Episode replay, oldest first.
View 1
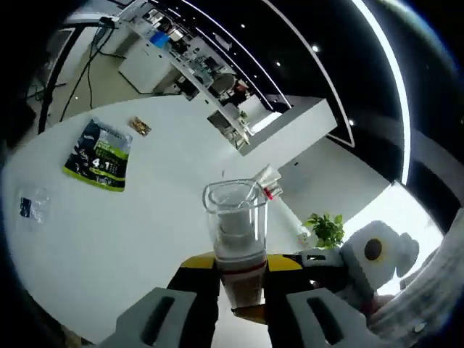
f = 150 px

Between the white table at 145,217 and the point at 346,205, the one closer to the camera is the white table at 145,217.
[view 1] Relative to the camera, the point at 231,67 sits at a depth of 4.87 m.
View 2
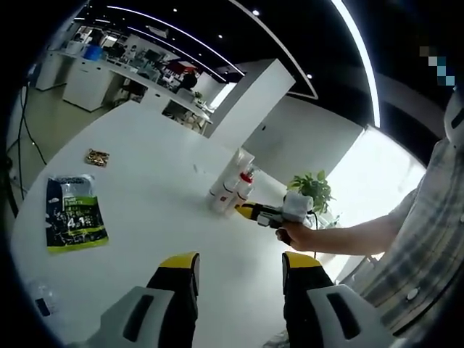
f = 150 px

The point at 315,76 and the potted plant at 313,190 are 2.58 m apart.
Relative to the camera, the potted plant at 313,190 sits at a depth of 1.05 m.
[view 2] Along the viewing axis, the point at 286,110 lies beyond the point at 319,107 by 0.59 m.
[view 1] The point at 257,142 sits 2.86 m from the camera.
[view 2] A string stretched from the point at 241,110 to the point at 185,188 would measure 2.56 m.
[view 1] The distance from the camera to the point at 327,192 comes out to 2.65 m.
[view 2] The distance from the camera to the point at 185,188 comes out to 0.42 m.
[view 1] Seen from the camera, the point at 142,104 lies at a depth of 0.39 m.
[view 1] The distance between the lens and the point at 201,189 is 0.41 m.
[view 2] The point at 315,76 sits 2.16 m from the camera.
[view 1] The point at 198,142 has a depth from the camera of 0.59 m.
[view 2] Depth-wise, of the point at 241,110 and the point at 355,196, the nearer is the point at 355,196.
